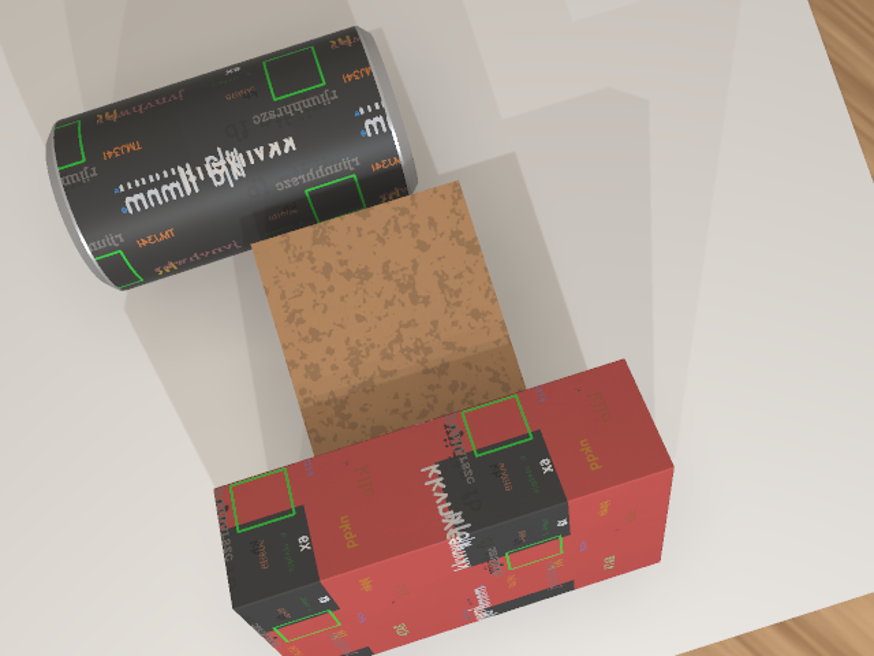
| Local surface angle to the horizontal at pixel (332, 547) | 28 degrees |
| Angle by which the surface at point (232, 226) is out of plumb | 32 degrees |
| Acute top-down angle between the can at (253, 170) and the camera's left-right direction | 18 degrees |
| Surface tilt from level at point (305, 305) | 0 degrees |
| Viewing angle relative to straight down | 6 degrees |
